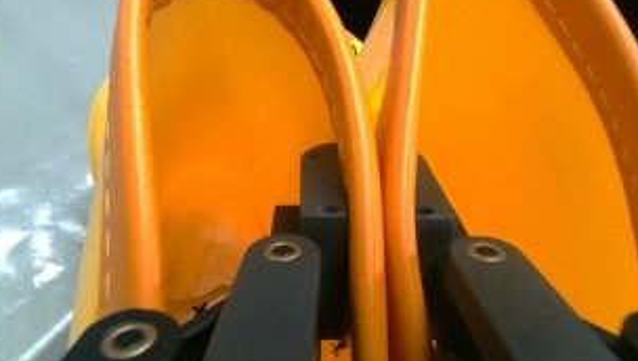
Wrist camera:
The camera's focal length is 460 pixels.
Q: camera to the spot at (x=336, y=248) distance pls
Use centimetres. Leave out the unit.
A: 8.6
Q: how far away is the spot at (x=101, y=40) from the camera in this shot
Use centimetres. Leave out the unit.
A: 54.6
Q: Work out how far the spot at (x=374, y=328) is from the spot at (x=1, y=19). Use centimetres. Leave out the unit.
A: 58.7
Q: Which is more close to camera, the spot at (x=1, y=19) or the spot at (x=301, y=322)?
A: spot at (x=301, y=322)
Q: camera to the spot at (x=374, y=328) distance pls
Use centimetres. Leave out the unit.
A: 7.9
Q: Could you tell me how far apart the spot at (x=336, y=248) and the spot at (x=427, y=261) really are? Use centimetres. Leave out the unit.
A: 1.8
